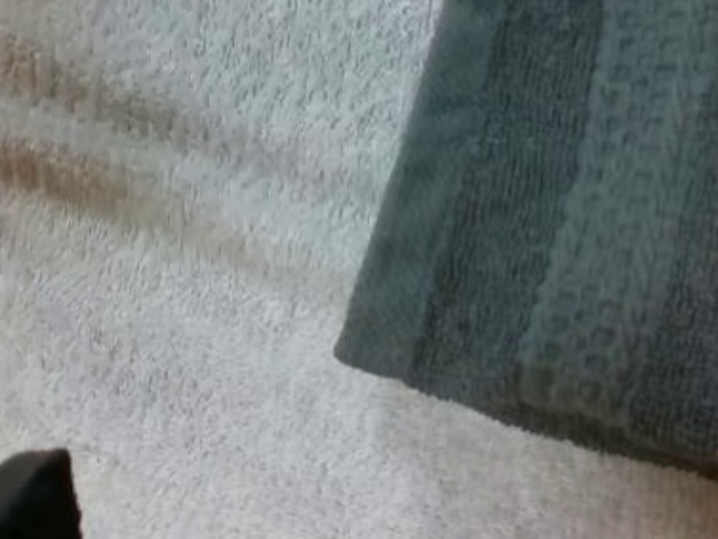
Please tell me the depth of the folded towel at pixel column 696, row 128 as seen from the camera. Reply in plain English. Looks like 25.4 cm.
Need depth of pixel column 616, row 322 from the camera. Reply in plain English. 25.4 cm from the camera.
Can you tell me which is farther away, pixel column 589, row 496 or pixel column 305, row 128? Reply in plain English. Pixel column 305, row 128 is further.
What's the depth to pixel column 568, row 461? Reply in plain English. It's about 28.4 cm away.
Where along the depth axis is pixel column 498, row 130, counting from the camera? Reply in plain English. About 27.9 cm.
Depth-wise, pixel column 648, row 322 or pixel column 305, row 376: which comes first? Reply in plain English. I'd say pixel column 648, row 322.
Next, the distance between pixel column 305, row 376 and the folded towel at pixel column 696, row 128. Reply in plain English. Just about 12.5 cm.
